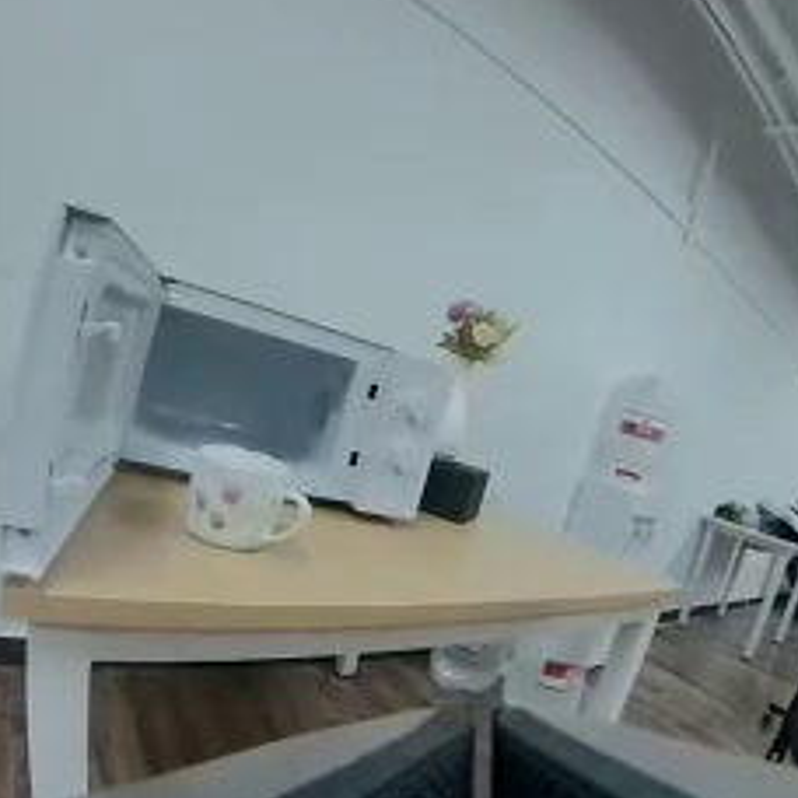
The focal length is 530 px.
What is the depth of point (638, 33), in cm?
205.8
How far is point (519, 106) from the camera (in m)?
1.745
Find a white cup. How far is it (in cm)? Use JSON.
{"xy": [239, 495], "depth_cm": 49.4}
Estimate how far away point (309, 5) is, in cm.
120.3
